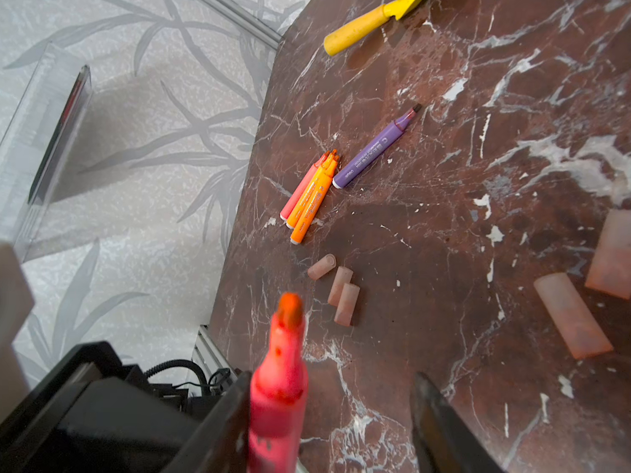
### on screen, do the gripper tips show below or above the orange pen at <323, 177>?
below

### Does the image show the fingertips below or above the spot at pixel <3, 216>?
below

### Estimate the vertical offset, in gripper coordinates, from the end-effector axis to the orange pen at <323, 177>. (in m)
down by 0.026

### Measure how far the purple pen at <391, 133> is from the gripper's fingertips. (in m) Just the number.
0.233

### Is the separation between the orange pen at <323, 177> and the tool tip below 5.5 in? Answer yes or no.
no

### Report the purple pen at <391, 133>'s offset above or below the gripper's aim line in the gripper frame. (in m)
up by 0.036

